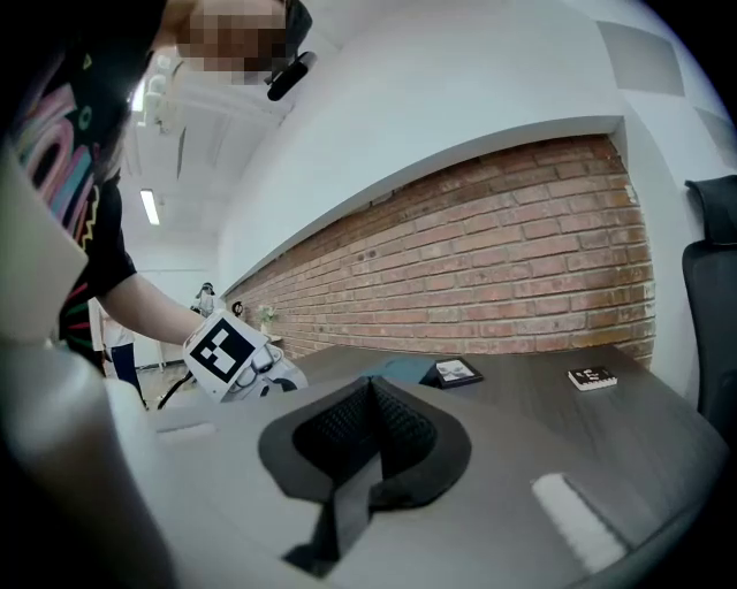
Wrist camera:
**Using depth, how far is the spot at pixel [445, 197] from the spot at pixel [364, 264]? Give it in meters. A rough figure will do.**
It comes to 0.45 meters.

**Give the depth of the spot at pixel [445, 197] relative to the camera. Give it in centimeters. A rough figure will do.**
Estimated at 57 centimeters.

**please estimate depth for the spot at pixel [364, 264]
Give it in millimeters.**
The camera is 820 millimeters from the spot at pixel [364, 264].

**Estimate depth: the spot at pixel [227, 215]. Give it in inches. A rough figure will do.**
102 inches or so.

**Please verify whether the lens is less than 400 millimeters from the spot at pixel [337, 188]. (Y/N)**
N

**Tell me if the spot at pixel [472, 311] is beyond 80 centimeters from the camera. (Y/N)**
N

